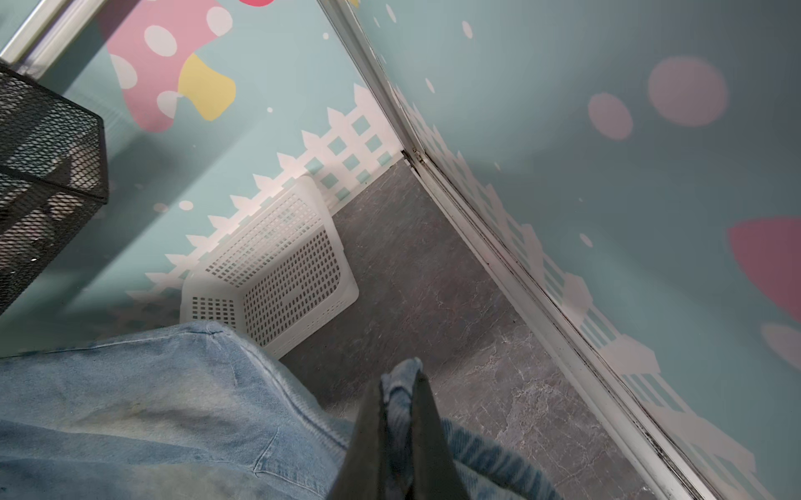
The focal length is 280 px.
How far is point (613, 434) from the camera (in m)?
0.30
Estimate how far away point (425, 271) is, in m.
0.47
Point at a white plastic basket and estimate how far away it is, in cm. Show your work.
Location: (273, 282)
Edge pixels: (233, 233), (311, 333)
Apparent span = sqrt((311 - 233)^2 + (333 - 233)^2) = 127 px
Real span: about 25.5 cm
Depth = focal length * real span / apparent span = 280 * 25.5 / 127 = 56.2 cm
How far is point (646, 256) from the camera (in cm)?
13.2
